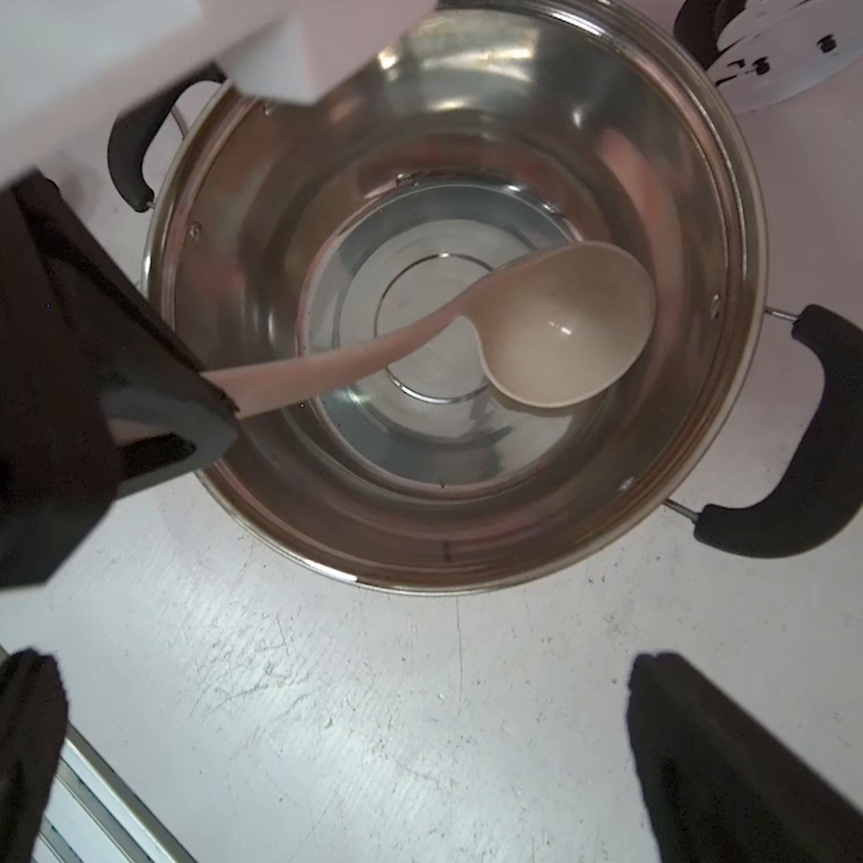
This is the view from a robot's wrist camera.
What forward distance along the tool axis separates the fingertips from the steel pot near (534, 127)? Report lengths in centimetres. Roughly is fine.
Around 27cm to go.
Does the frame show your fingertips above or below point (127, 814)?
In the frame, the fingertips are above point (127, 814).
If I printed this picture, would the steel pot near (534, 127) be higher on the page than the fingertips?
Yes.
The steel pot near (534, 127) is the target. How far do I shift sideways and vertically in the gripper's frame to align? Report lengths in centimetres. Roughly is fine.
The gripper should go 9cm to the right and 5cm up.
